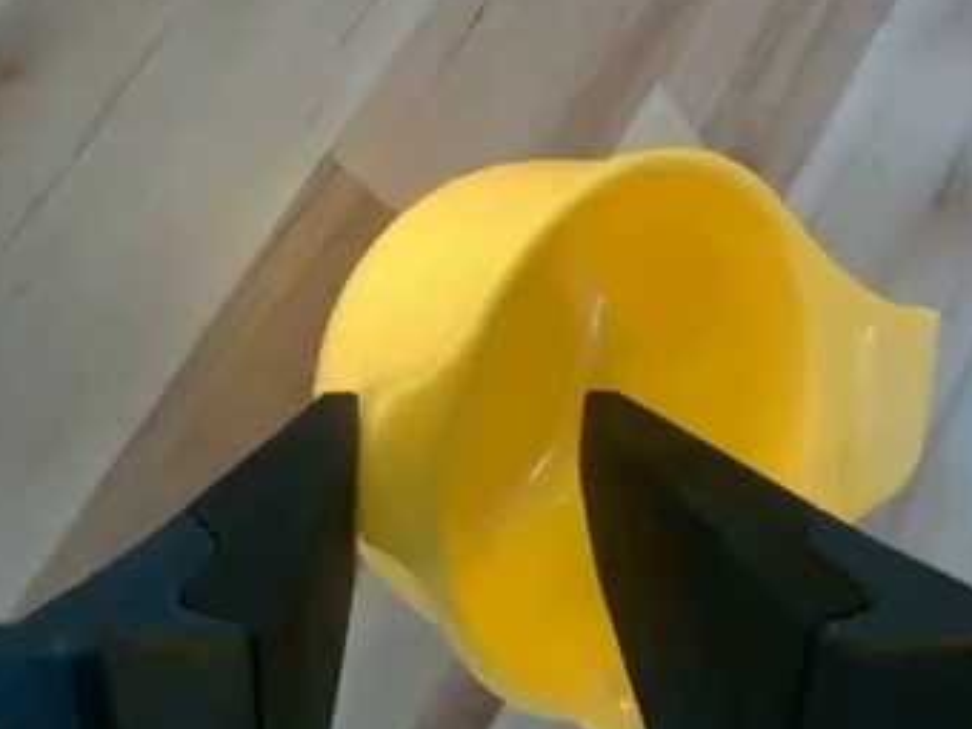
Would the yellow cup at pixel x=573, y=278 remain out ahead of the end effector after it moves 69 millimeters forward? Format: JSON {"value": false}
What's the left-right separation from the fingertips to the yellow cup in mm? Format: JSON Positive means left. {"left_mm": -16}
